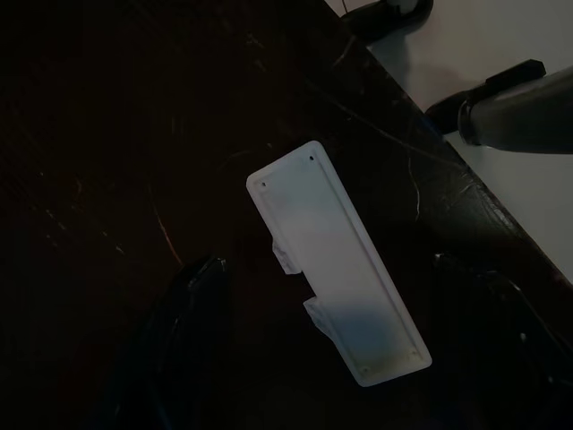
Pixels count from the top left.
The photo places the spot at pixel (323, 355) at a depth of 130 millimetres.
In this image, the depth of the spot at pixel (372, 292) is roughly 121 millimetres.
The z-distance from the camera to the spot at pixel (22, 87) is 127 millimetres.
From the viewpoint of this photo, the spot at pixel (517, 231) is 116 millimetres away.
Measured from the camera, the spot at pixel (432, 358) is 123 millimetres away.
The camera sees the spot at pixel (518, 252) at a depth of 115 millimetres.
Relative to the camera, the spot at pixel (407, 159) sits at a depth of 117 millimetres.
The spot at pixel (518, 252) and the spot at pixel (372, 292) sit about 48 millimetres from each other.
